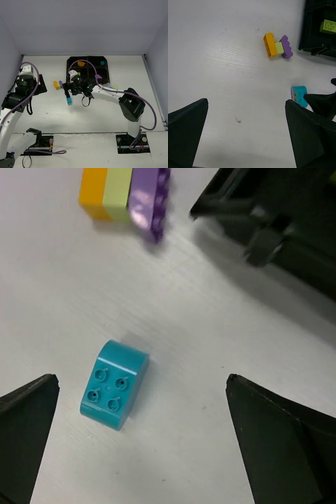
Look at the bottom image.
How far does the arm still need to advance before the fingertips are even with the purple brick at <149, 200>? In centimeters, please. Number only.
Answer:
12.6
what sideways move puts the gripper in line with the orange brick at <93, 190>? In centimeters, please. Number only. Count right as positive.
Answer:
-3.5
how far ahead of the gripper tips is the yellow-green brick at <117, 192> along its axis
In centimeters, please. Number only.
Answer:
13.5
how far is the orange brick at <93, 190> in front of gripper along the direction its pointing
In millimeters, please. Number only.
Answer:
140
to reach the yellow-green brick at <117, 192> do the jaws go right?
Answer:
Nope.
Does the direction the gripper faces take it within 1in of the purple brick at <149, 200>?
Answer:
Nope.
